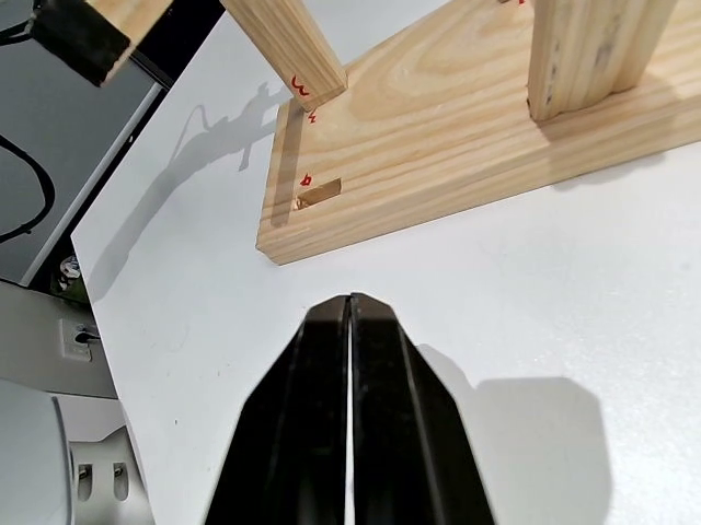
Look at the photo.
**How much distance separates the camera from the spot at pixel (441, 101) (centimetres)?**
18.0 centimetres.

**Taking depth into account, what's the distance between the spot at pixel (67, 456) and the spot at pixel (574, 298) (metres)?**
0.281 metres.

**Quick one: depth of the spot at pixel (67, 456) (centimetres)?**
19.5 centimetres.

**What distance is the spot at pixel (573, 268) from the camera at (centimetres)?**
13.7 centimetres.

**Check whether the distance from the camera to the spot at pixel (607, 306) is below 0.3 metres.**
Yes.

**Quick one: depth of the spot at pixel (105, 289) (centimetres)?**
40.4 centimetres.

